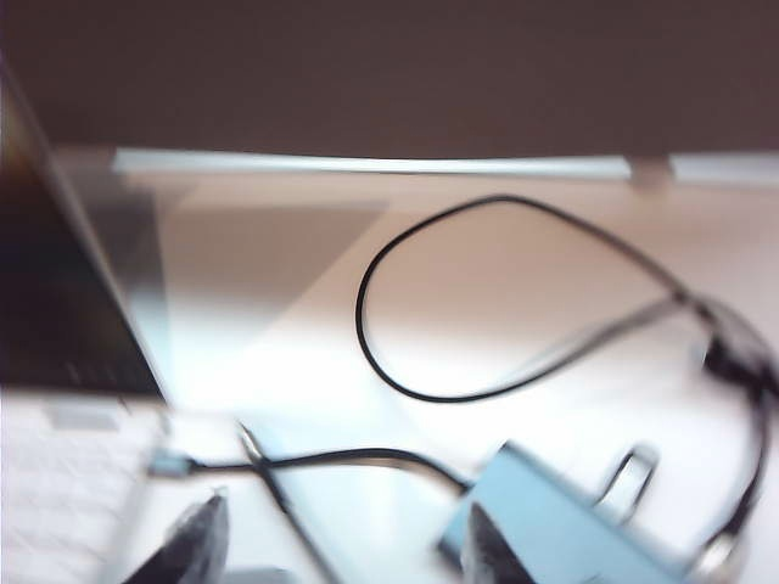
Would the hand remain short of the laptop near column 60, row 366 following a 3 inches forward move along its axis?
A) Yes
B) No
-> A
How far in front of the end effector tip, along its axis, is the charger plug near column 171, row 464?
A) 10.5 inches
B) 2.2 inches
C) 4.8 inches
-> C
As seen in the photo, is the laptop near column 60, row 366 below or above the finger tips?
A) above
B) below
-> A
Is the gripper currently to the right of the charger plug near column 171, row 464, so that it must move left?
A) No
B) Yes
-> B
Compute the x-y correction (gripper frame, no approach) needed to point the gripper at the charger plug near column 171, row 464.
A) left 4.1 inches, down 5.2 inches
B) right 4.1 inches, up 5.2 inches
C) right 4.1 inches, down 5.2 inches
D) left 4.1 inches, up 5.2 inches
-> A
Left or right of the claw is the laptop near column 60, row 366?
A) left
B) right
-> A
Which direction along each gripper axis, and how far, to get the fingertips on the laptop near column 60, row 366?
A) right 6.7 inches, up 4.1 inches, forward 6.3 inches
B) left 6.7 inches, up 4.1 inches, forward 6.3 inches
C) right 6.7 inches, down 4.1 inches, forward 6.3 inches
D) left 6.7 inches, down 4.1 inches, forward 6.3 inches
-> D
